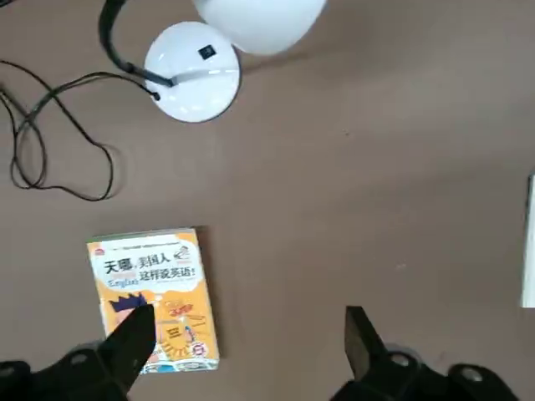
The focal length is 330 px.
At what distance from the camera does the yellow-orange cartoon book seen at <153, 267> appear? Tell me briefly.
=> Somewhere near 19.9 inches.
how far is the yellow-orange cartoon book seen at <153, 267> off the gripper centerline, left or right? Tell me briefly.
=> Should be 7.0 inches to the left.
